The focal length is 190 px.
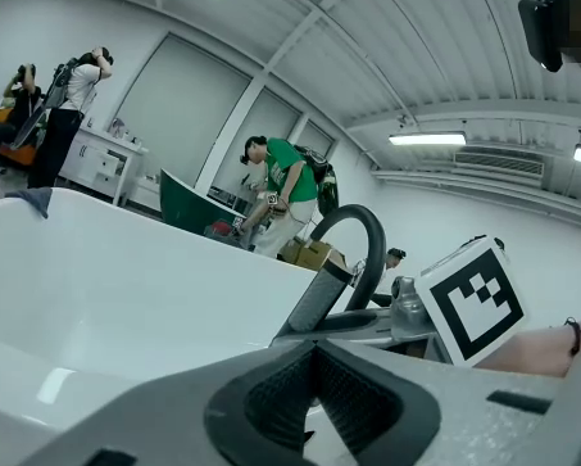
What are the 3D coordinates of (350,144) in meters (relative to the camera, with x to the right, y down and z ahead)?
(1.223, -1.866, 3.736)

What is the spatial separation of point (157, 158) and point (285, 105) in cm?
226.7

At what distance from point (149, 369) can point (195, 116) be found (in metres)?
3.228

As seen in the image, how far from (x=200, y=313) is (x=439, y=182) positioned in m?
3.817

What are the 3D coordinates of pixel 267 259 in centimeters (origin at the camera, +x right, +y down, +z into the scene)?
(-11.9, 13.7, 98.0)

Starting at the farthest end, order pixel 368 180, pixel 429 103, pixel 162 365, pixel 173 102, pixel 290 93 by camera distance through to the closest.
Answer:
pixel 368 180 > pixel 290 93 > pixel 173 102 > pixel 429 103 > pixel 162 365

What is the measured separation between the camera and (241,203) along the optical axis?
3.344 m

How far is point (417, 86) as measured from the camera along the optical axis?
70.83 inches

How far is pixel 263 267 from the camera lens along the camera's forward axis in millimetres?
959

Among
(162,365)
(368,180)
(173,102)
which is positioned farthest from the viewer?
(368,180)

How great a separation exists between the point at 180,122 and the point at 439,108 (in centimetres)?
355.9

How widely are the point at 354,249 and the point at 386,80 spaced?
3.404 metres

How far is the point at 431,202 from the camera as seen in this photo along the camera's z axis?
312.8 centimetres

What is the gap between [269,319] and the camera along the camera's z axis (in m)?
0.963

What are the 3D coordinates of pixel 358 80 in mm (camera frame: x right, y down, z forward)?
(902, -2178, 2250)

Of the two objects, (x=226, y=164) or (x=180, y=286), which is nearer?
(x=180, y=286)

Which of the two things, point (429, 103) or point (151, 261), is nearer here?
point (151, 261)

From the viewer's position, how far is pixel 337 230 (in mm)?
4159

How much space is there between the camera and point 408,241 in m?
3.310

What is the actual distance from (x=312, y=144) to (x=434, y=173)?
2308 mm

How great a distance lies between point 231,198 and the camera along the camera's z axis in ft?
10.728

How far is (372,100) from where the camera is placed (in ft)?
8.245
